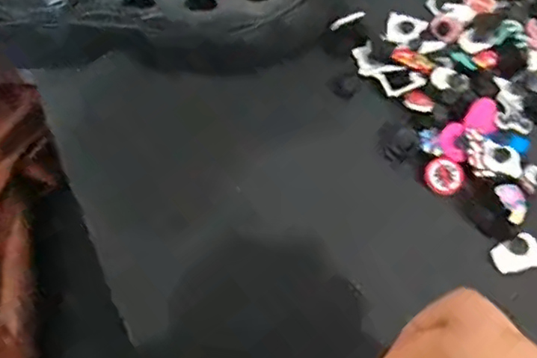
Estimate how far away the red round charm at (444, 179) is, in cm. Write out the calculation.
Opposite edges: (422, 176), (465, 176)
Actual span ~ 2.8 cm
Apparent span = 465 - 422 = 43 px
Focal length ~ 600 px
Depth = focal length * actual span / apparent span = 600 * 2.8 / 43 = 39.1 cm
